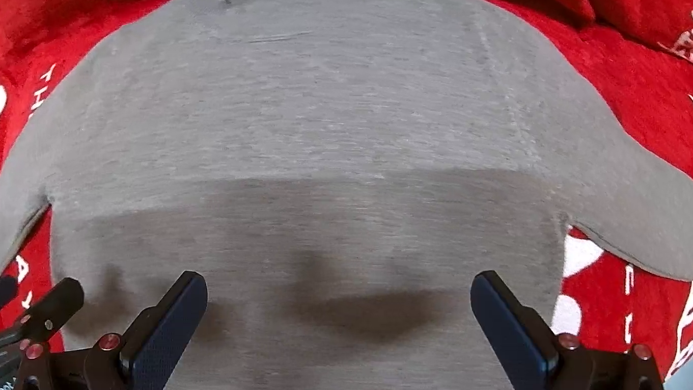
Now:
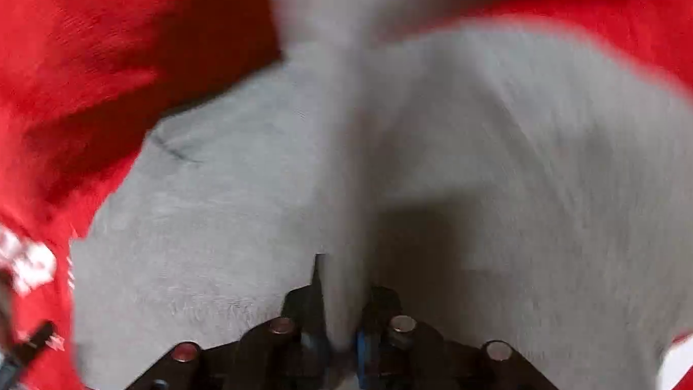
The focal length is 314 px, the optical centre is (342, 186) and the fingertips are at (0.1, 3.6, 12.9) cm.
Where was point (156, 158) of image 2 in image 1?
[200, 1]
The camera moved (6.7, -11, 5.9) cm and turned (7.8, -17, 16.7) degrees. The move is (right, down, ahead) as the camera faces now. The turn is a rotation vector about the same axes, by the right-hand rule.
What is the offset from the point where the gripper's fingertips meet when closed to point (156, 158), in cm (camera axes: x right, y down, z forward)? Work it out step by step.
Match in image 1: (200, 1)
Lens distortion: too large to triangulate
Depth by eye ≈ 26.1 cm
Right of the camera ≈ -17.8 cm
Down from the camera ≈ -2.6 cm
From the fingertips = (right, down, depth) - fingertips = (-17.8, -2.6, 26.1) - (0.1, 3.6, 12.9) = (-17.9, -6.2, 13.2) cm
If I closed now, would that point be between the fingertips? no
